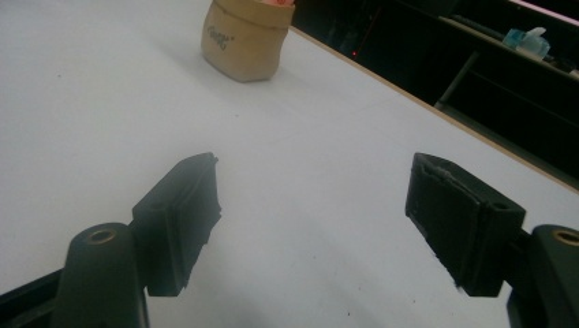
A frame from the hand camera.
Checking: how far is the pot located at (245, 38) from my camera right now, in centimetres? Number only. 26.9
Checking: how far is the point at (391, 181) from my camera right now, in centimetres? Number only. 24.2
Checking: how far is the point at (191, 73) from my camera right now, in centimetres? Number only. 27.9
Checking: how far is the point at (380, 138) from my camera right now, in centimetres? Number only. 29.7
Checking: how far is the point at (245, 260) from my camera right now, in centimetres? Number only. 14.4
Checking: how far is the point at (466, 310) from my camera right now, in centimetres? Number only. 16.2
